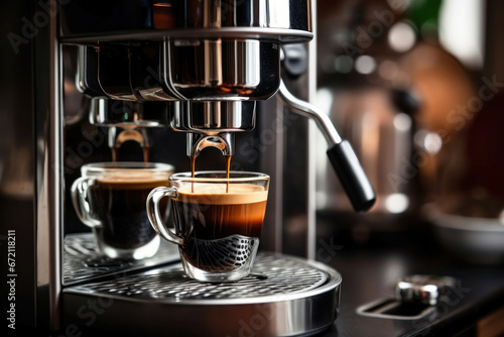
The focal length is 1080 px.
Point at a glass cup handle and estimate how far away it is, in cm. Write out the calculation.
Location: (156, 213)
Edges: (156, 188), (166, 240)
Apparent span = sqrt((166 - 156)^2 + (240 - 188)^2) = 53 px
Actual span: about 3.5 cm
Depth = focal length * actual span / apparent span = 1080 * 3.5 / 53 = 71.3 cm
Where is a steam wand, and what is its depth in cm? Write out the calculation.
Location: (336, 152)
Edges: (282, 81), (372, 205)
Apparent span = sqrt((372 - 282)^2 + (205 - 81)^2) = 153 px
Actual span: about 9.9 cm
Depth = focal length * actual span / apparent span = 1080 * 9.9 / 153 = 69.9 cm
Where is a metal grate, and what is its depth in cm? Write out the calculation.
Location: (191, 290)
Edges: (72, 290), (328, 275)
Apparent span = sqrt((328 - 72)^2 + (290 - 275)^2) = 256 px
Actual span: about 16.9 cm
Depth = focal length * actual span / apparent span = 1080 * 16.9 / 256 = 71.3 cm
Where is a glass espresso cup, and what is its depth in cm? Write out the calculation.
Location: (213, 221)
Edges: (172, 175), (251, 266)
Apparent span = sqrt((251 - 172)^2 + (266 - 175)^2) = 121 px
Actual span: about 7.9 cm
Depth = focal length * actual span / apparent span = 1080 * 7.9 / 121 = 70.5 cm
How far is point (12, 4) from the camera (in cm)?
69.0
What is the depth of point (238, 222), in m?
0.701
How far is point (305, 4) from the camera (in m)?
0.676
